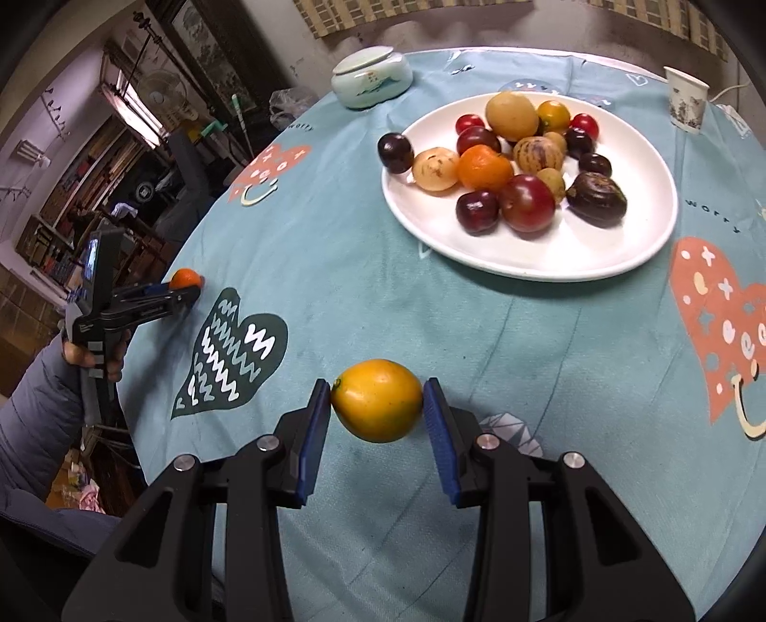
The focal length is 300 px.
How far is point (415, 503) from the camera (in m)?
0.14
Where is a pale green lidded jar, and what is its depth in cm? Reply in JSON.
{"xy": [371, 79], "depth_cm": 33.8}
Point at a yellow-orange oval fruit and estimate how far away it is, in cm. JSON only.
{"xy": [377, 407], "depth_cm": 11.1}
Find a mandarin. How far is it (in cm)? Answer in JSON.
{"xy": [184, 277], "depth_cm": 30.5}
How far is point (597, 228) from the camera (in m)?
0.16
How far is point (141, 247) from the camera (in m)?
2.46
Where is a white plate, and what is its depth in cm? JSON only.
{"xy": [526, 261], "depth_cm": 17.4}
